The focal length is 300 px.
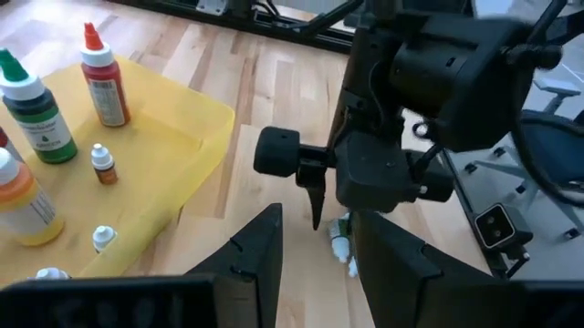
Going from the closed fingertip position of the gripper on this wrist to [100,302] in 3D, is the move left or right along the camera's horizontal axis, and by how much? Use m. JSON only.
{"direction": "left", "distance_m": 0.034}

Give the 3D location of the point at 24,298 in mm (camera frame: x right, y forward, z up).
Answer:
(-32, 35, -16)

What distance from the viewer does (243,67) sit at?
1.675ft

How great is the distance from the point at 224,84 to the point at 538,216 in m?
2.05

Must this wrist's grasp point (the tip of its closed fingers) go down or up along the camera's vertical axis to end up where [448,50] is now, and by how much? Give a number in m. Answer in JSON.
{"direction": "up", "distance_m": 0.087}

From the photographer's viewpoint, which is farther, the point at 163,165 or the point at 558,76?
the point at 558,76

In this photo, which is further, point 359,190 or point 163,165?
point 163,165

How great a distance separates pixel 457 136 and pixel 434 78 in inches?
1.43

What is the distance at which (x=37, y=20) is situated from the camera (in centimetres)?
46.4

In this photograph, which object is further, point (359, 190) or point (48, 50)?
point (48, 50)

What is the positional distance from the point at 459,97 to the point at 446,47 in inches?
1.40

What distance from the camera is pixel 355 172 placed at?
20.1cm

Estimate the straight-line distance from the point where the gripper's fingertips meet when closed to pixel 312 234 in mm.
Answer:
224

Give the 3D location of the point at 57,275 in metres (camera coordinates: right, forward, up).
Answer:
(-0.170, 0.210, -0.078)

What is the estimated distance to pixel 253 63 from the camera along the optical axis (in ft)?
1.73

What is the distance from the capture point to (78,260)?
0.26 meters

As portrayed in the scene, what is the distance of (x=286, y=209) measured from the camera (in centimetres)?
34.2

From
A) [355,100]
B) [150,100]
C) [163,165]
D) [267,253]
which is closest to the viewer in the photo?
[267,253]

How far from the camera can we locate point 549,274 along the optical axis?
1.47 m

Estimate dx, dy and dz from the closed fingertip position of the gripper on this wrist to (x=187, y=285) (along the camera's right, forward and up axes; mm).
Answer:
(-23, -74, 5)

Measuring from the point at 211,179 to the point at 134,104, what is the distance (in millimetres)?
154

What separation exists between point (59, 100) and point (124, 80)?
0.07 metres

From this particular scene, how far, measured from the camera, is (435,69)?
0.565 feet

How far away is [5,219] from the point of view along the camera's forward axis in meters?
0.22

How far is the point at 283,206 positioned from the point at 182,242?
0.378 feet

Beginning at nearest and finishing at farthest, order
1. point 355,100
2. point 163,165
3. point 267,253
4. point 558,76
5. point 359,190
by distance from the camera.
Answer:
point 267,253, point 359,190, point 355,100, point 163,165, point 558,76

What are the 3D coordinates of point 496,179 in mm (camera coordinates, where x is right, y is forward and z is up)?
(1272, 1842, -84)
